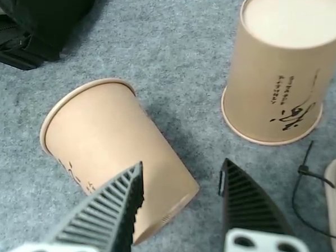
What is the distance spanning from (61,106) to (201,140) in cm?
10.9

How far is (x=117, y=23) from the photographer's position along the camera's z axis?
0.977 ft

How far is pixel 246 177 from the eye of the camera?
10.5cm

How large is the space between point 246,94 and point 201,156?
0.062 metres

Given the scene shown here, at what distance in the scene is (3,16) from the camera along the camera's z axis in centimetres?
24.9

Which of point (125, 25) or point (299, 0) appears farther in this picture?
point (125, 25)

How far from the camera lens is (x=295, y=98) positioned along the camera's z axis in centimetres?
14.9

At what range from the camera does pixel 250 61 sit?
142 mm

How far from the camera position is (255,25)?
132 millimetres

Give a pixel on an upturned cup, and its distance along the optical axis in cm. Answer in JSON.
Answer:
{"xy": [283, 61], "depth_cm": 12.8}

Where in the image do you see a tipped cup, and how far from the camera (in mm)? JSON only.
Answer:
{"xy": [104, 135], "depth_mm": 150}

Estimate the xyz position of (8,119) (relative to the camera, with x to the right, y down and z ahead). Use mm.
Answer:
(-163, -7, 262)

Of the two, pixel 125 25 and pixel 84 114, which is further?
pixel 125 25

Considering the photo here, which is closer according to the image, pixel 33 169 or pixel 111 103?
pixel 111 103

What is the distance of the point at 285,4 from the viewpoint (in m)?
0.134

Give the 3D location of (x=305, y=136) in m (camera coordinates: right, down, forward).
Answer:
(0.102, 0.007, 0.188)

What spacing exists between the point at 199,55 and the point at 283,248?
0.672 ft

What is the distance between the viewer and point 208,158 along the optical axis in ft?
0.653

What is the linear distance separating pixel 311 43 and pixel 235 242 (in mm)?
99
